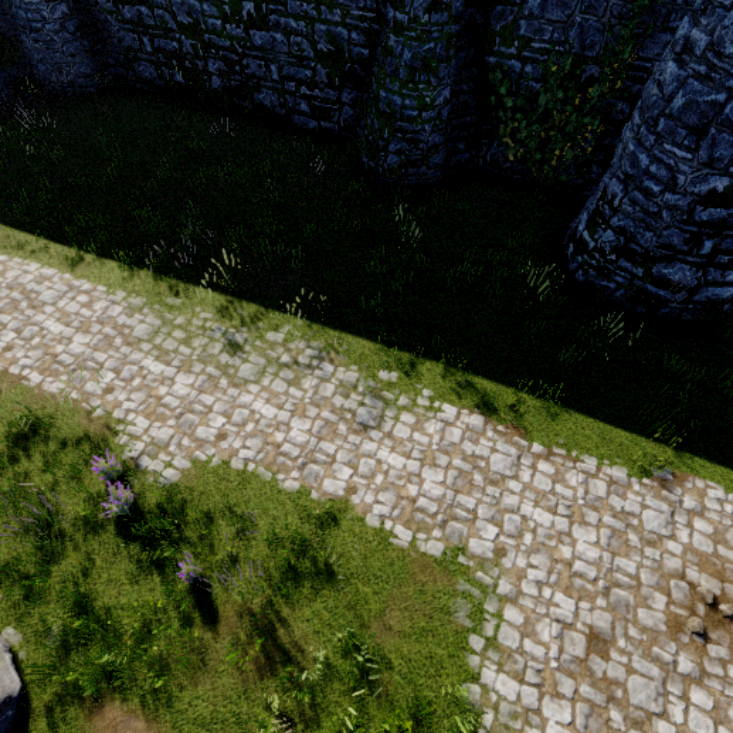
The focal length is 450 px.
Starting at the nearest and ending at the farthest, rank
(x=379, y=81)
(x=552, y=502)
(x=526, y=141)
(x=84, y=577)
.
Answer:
(x=84, y=577) < (x=552, y=502) < (x=379, y=81) < (x=526, y=141)

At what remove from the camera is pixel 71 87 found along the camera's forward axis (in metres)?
17.0

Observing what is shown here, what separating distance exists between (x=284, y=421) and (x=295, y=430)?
31 centimetres

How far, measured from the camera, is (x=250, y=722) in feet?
19.8

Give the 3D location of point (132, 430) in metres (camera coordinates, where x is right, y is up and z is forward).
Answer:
(-4.63, -1.30, 8.77)

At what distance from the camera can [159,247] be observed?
11.9 m

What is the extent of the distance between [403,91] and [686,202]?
7.42 m

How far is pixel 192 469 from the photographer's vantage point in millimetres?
8303

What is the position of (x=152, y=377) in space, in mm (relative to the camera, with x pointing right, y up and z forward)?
(-4592, -284, 9593)

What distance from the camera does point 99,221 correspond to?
497 inches

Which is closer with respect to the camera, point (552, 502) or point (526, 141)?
point (552, 502)

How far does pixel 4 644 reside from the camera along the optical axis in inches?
249

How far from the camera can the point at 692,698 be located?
6.42 m

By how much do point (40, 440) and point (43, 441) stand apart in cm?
7

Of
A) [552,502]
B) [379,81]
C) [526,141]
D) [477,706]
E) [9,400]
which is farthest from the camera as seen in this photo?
[526,141]

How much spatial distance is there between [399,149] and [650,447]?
33.1ft

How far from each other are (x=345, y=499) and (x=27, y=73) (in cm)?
2020

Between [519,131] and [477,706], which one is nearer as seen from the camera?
[477,706]

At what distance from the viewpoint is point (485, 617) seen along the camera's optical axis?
6.97 metres

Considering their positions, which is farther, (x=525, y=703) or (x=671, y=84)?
(x=671, y=84)

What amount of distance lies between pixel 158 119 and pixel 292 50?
17.4 ft

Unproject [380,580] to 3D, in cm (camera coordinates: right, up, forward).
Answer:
(23, -354, 721)

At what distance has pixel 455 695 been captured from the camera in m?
6.32
